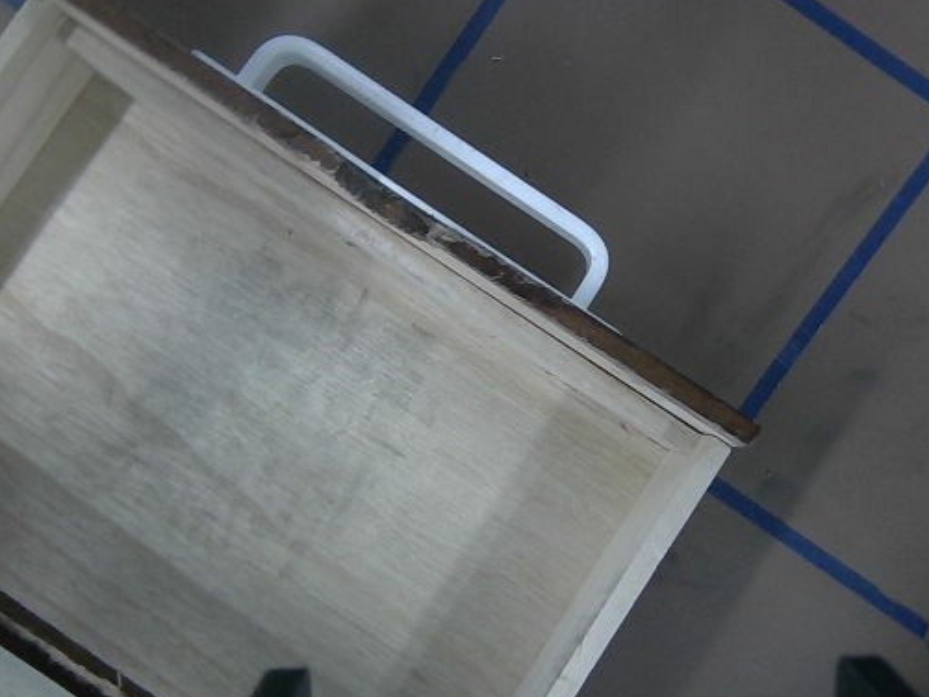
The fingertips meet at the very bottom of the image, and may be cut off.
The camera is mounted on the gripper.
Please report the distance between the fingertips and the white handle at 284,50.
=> 28.4 centimeters
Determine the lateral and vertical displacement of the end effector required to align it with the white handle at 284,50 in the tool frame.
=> left by 10.2 centimeters and up by 16.8 centimeters
